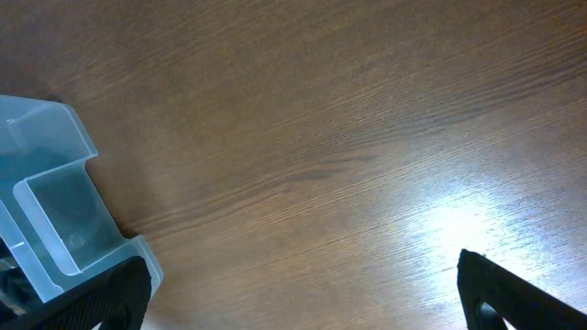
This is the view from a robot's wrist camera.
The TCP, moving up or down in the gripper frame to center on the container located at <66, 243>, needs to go 10.1 centimetres down.
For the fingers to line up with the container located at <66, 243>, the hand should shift 19.9 centimetres left.
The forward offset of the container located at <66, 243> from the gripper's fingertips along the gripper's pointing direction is 13.4 centimetres.
